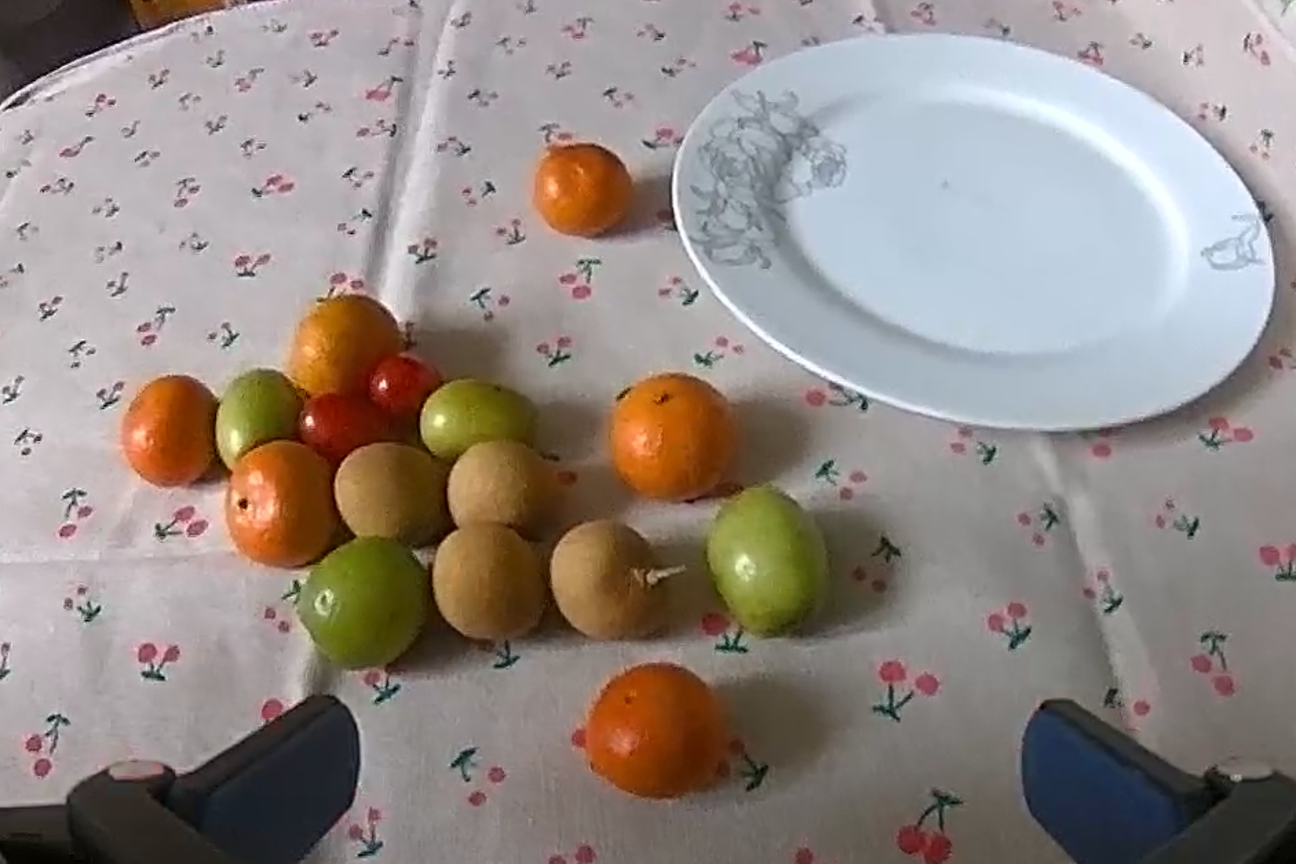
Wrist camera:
> Say the white plate @ (981, 233) is blown leftward. Does it drift toward the edge or the middle of the image?
The middle.
> To set a cup down right next to the white plate @ (981, 233), which side of the image should it go on, right or left?
Right.
